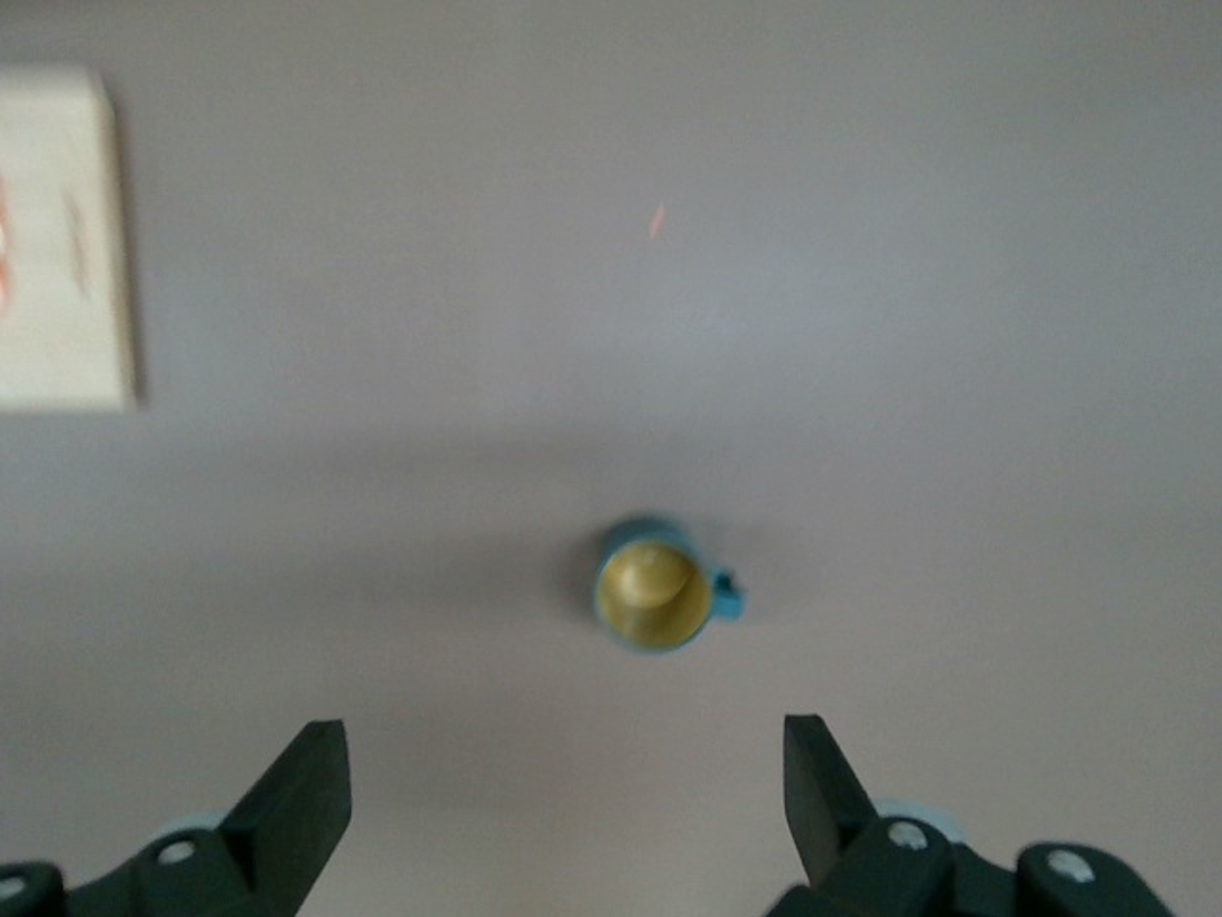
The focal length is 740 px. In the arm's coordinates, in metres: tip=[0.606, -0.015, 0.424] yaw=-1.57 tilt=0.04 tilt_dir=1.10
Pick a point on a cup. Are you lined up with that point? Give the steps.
Cup: at (655, 591)
Going straight down, the gripper lands at: (617, 485)
Offset right in the picture ≈ 0.029 m
Offset up in the picture ≈ -0.085 m
Picture right, in the arm's axes = (cos(yaw), sin(yaw)) = (cos(-1.57), sin(-1.57)) = (0.001, -1.000)
Picture up, in the arm's axes = (-sin(yaw), cos(yaw)) = (1.000, 0.001)
Move = offset right · picture right + offset up · picture up = 0.029 · (0.001, -1.000) + (-0.085) · (1.000, 0.001) = (-0.085, -0.029) m
Goal = tip + move = (0.606, -0.015) + (-0.085, -0.029) = (0.521, -0.044) m
Distance to move = √((-0.085)² + (-0.029)²) = 0.090 m
Lined up (within 0.02 m)? 0.090 ≥ 0.02, so no
